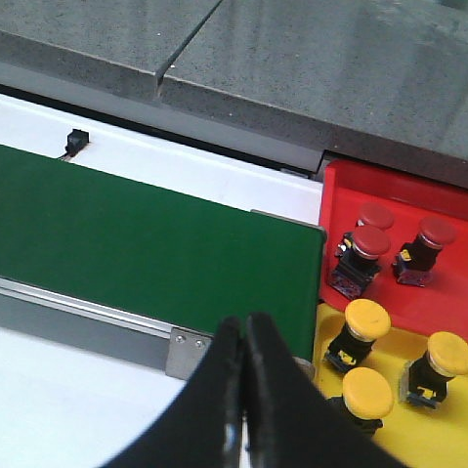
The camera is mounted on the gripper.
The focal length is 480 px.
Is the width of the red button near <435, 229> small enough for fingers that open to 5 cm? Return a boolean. true
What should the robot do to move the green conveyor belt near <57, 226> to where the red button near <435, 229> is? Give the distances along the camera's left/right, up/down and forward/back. right by 35.6 cm, down by 0.4 cm, forward by 7.6 cm
